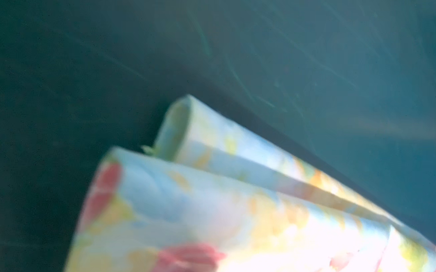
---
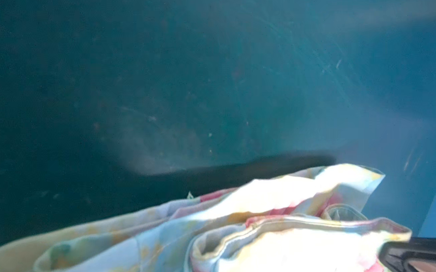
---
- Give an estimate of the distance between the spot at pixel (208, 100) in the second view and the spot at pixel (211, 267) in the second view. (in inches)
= 2.6
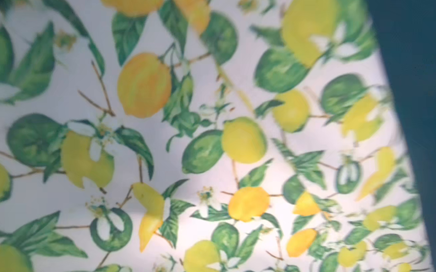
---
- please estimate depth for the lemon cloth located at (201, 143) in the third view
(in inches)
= 4.4
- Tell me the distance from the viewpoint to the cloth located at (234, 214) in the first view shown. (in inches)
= 3.2
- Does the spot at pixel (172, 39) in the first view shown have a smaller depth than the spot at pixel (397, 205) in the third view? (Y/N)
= Y
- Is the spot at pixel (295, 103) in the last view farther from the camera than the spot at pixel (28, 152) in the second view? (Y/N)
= Y
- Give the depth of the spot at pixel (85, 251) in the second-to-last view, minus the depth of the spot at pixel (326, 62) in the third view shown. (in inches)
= -1.8
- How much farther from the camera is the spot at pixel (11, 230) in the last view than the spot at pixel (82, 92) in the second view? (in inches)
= 0.9
